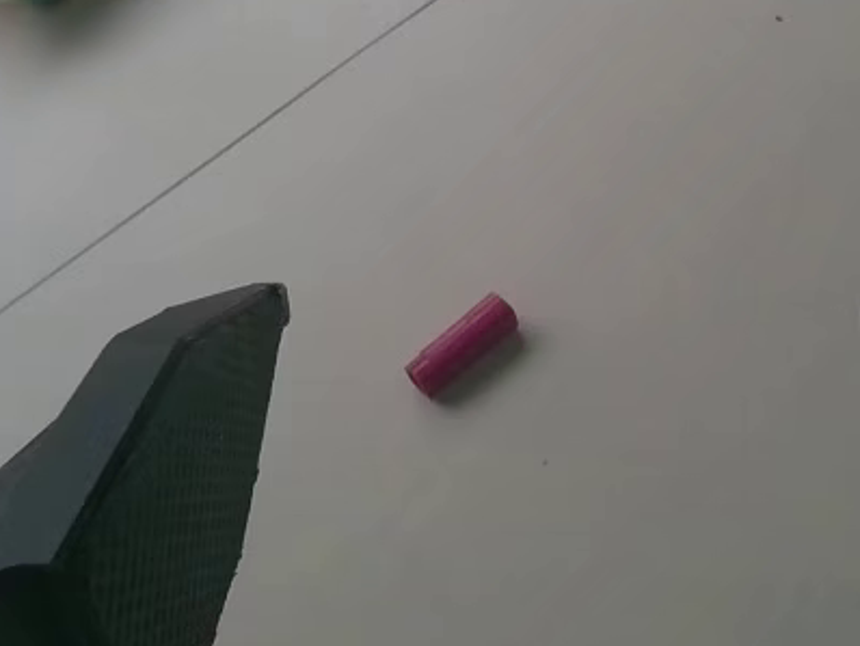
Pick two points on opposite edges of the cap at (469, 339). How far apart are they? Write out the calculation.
True size ~ 3.2 cm
Opposite edges: (415, 385), (508, 307)
Size in the image = sqrt((508 - 415)**2 + (385 - 307)**2) = 121 px
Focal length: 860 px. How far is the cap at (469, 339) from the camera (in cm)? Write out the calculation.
Distance from the camera = focal length * true size / size in the image = 860 * 3.2 / 121 = 22.7 cm
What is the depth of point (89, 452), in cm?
6.3
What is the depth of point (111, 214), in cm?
29.6
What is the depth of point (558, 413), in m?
0.216
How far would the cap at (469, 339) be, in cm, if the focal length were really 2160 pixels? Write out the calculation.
Distance from the camera = focal length * true size / size in the image = 2160 * 3.2 / 121 = 57.1 cm
